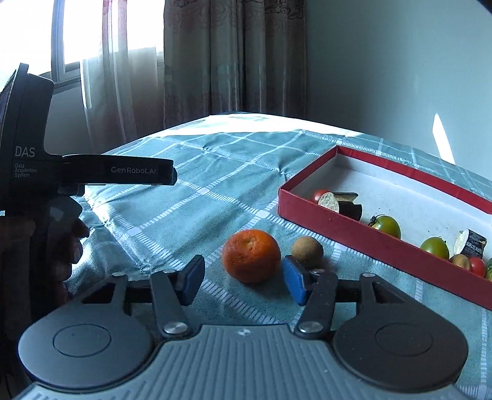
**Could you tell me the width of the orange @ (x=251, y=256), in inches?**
2

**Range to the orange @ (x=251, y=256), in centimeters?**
16

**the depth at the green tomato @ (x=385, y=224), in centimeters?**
18

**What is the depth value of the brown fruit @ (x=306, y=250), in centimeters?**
17

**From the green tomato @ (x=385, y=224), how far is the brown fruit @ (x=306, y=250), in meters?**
0.08

